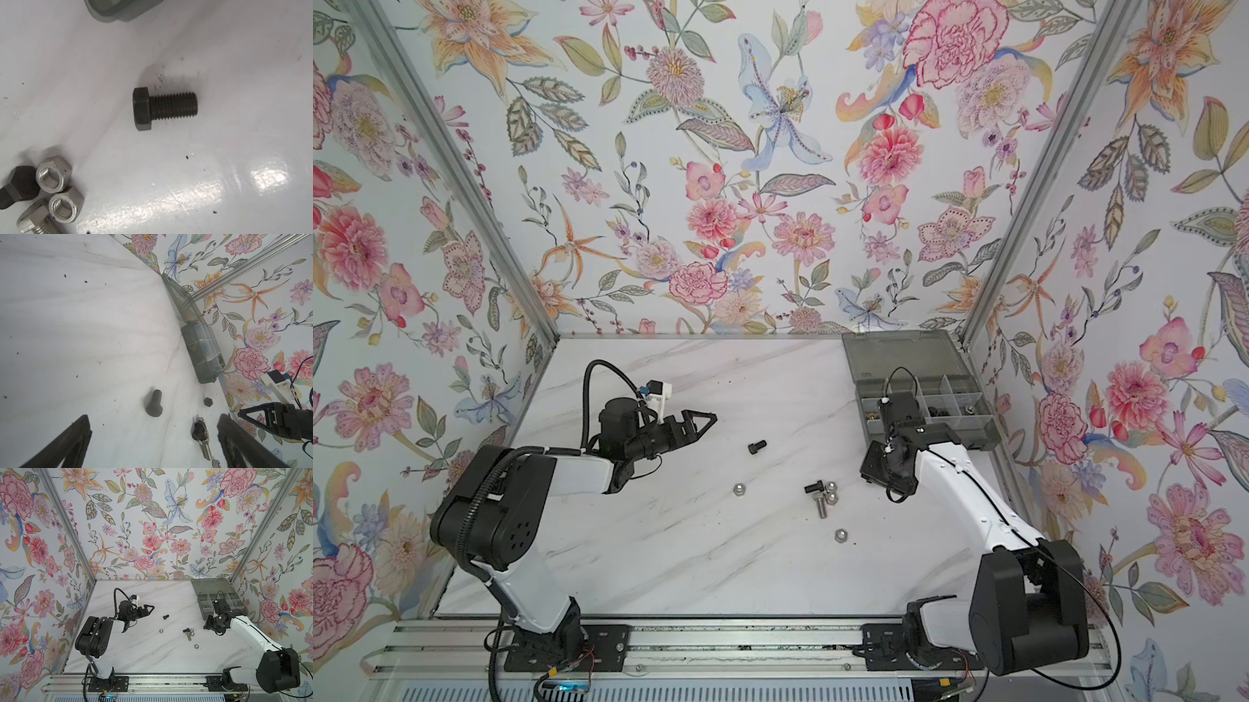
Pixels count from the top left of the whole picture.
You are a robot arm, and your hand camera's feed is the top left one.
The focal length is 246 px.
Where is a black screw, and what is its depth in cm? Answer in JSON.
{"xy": [15, 187], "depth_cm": 17.9}
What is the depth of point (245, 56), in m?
0.154
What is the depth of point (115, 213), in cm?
19.5
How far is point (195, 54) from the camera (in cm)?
15.9
